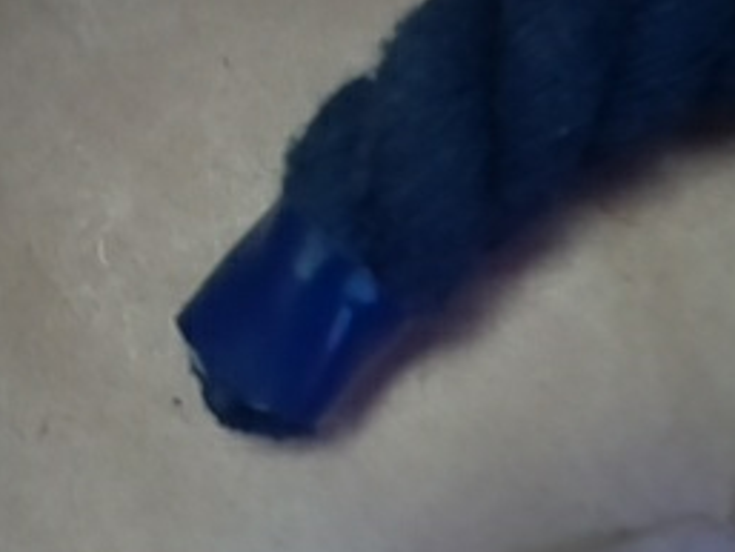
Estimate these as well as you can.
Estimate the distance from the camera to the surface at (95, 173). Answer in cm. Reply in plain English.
It's about 7.6 cm away.
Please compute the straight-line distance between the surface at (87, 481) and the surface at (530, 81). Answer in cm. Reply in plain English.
It comes to 4.4 cm.
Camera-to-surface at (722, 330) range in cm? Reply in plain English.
Around 7.1 cm.
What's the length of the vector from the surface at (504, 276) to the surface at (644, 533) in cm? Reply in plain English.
That's roughly 2.3 cm.
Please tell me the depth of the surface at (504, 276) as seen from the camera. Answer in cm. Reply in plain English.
Depth: 7.3 cm.
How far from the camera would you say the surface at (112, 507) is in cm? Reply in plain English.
About 7.2 cm from the camera.
